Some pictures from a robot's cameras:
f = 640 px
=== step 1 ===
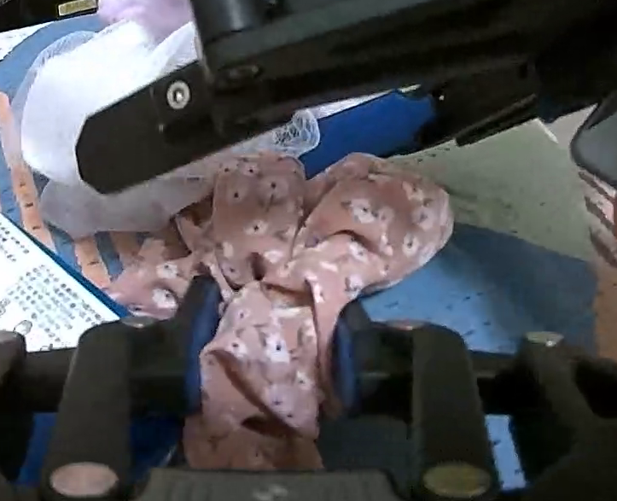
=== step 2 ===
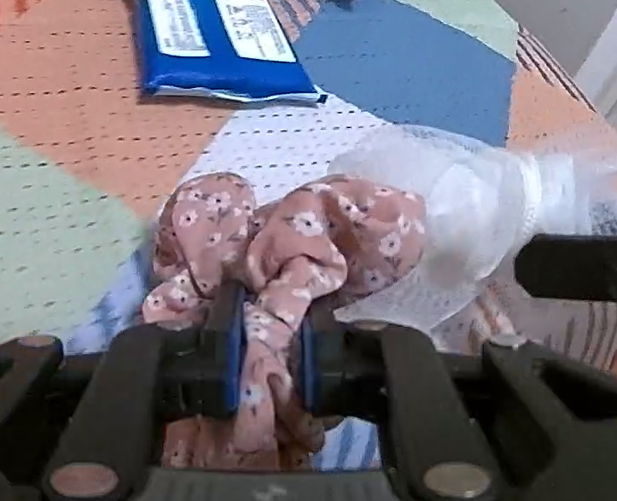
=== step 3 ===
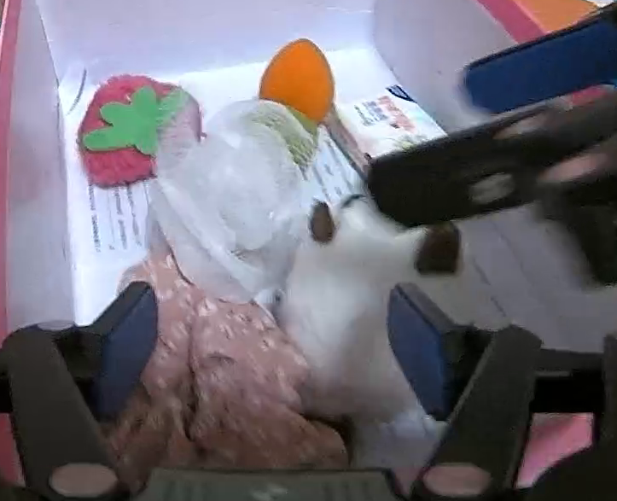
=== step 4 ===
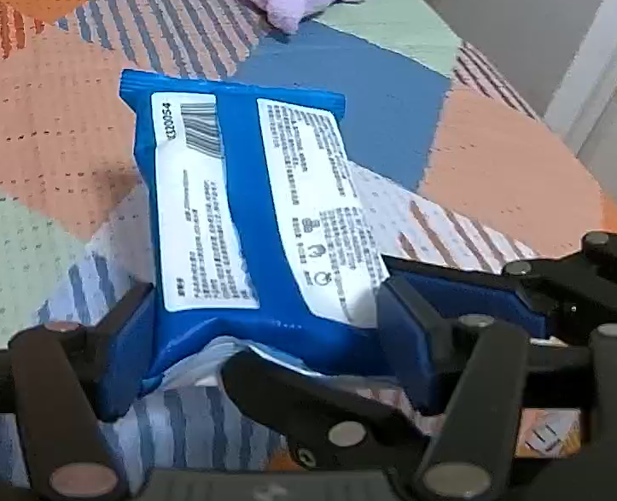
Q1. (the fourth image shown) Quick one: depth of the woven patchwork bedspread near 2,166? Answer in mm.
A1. About 279 mm

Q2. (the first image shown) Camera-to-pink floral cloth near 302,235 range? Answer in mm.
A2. About 151 mm

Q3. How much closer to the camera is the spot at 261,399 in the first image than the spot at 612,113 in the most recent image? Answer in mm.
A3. 905 mm

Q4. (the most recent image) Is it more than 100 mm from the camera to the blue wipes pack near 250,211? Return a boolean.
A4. True

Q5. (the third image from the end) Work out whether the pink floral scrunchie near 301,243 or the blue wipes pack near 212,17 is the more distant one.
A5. The blue wipes pack

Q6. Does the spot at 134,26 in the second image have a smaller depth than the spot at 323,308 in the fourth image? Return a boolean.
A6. False

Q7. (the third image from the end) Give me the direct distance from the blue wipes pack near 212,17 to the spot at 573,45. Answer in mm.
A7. About 813 mm

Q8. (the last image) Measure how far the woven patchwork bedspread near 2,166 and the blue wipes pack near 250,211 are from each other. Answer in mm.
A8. About 162 mm

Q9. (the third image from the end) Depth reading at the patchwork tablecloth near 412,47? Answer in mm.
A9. About 352 mm

